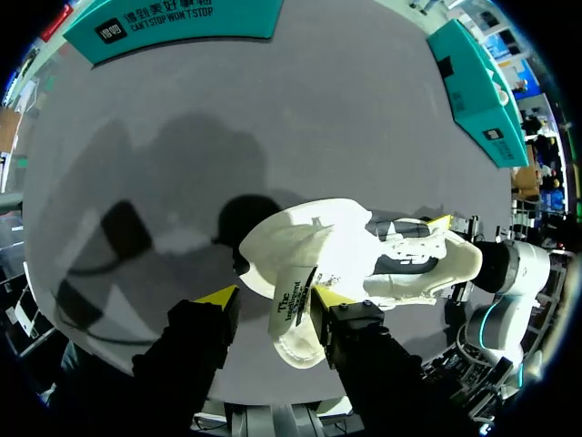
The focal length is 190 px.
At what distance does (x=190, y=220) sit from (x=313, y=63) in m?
0.26

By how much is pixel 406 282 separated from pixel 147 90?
0.43 metres

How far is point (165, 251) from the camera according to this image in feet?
0.65

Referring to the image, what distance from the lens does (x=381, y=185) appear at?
0.760ft

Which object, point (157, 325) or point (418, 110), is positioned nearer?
point (157, 325)

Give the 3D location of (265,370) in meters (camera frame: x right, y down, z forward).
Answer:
(-0.028, 0.237, 0.228)

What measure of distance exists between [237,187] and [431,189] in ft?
0.98

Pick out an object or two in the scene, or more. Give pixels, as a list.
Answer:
- raised tongue [295,309]

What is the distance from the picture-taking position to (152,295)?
0.643 ft

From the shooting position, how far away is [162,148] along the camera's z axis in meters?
0.19

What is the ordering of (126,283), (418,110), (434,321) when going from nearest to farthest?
(126,283), (418,110), (434,321)

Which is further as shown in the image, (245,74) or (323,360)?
(323,360)

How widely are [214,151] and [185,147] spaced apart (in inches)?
1.46

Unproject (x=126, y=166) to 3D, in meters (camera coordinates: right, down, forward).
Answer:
(-0.202, -0.066, 0.179)

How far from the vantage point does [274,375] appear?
0.757 ft

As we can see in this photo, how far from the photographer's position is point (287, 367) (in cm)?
23.3

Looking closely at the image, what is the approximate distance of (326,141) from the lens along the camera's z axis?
216mm

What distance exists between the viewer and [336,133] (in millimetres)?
217
